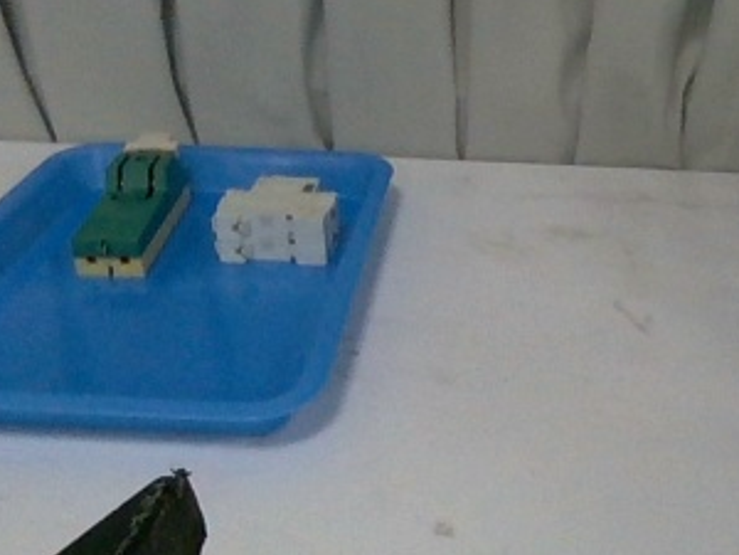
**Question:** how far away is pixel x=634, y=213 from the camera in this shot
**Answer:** Its depth is about 71.7 centimeters.

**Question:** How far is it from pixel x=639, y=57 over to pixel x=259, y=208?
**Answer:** Roughly 29.1 centimeters.

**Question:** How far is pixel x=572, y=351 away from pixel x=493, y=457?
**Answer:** It comes to 10.4 centimeters.

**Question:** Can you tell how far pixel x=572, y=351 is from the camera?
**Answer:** 56.6 centimeters, roughly.

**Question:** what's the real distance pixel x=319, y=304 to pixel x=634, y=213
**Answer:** Roughly 25.4 centimeters in a straight line.

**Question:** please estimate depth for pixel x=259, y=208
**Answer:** Estimated at 67.5 centimeters.

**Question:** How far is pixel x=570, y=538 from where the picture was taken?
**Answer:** It's 44.2 centimeters away.

